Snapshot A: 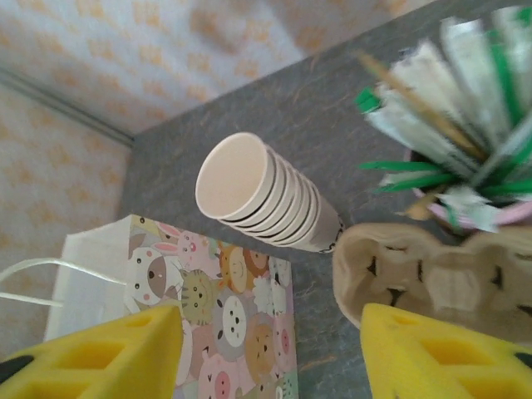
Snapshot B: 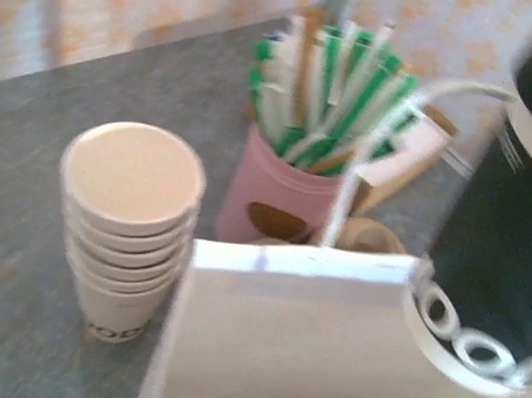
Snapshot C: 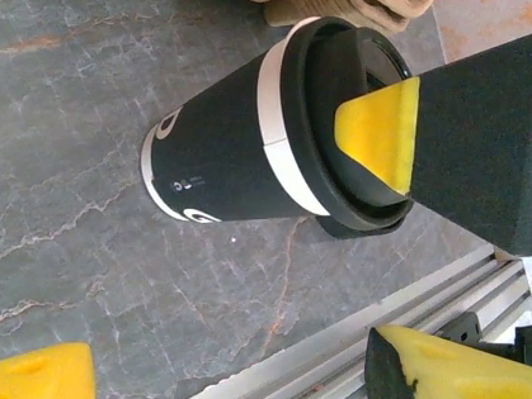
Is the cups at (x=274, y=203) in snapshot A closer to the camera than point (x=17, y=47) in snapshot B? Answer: Yes.
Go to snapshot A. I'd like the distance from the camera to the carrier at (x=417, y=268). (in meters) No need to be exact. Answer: 0.32
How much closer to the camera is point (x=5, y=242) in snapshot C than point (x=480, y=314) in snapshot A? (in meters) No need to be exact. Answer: 0.07
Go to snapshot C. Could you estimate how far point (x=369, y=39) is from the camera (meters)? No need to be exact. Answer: 0.20
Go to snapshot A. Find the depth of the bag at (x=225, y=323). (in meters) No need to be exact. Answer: 0.33
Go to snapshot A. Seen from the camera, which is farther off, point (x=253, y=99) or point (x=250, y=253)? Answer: point (x=253, y=99)
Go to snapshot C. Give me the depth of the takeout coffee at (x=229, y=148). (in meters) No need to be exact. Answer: 0.21
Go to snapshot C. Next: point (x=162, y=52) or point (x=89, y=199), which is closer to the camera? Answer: point (x=89, y=199)
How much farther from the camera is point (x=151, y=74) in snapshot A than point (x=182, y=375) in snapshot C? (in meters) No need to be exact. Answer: 0.42
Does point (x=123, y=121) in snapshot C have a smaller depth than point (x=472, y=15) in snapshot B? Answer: Yes.
